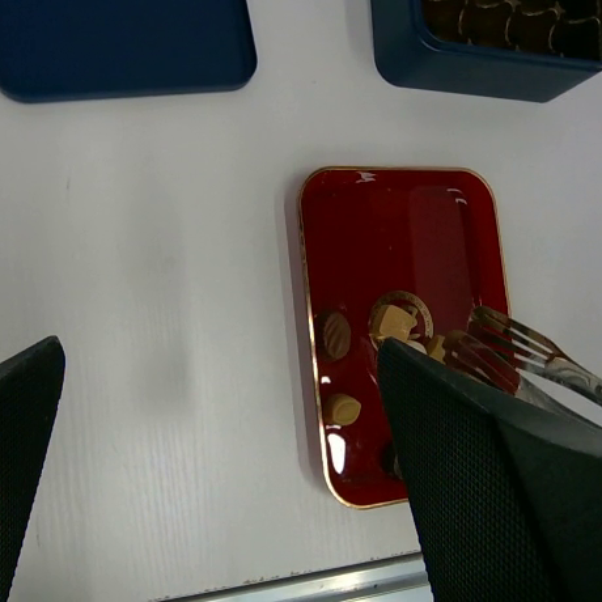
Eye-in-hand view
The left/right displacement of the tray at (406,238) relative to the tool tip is 14 cm right.
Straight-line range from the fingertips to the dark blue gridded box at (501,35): 39 cm.
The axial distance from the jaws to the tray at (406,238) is 20 cm.
